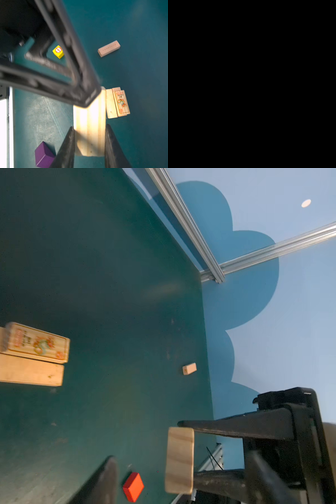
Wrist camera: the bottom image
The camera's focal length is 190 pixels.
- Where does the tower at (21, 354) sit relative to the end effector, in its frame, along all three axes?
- Left by 0.164 m, then up by 0.001 m, then forward by 0.116 m
